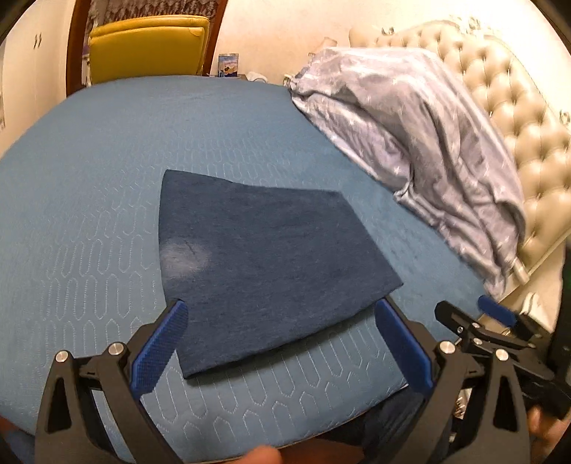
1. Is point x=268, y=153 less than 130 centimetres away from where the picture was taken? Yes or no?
yes
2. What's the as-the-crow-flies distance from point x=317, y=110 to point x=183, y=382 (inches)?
41.2 inches
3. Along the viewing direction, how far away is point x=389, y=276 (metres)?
0.320 metres
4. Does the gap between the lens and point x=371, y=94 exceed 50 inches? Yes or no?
no
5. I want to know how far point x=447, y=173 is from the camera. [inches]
21.7 inches
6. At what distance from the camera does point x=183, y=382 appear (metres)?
0.152 metres
